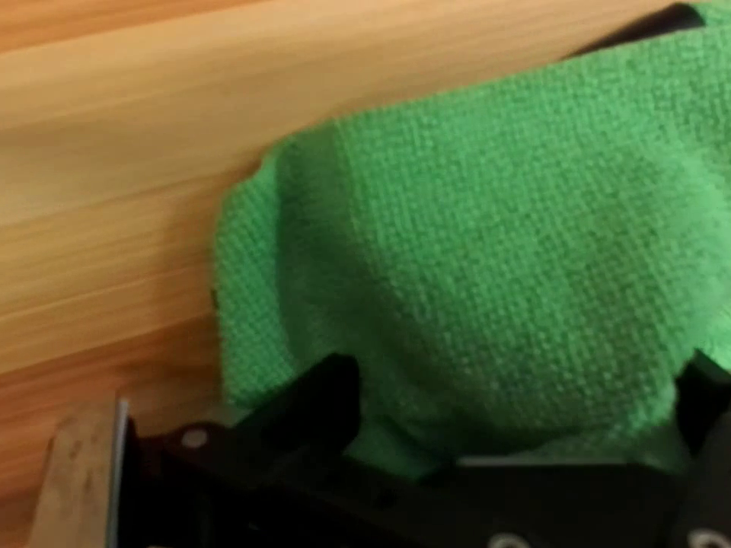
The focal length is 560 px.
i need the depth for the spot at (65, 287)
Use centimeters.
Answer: 14.2
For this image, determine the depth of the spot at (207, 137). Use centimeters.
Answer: 13.8
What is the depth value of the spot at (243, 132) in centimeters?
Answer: 13.8
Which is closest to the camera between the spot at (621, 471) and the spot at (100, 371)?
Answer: spot at (621, 471)
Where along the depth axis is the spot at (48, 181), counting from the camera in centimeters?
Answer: 13.6
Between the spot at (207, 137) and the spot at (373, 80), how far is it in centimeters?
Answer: 4.3
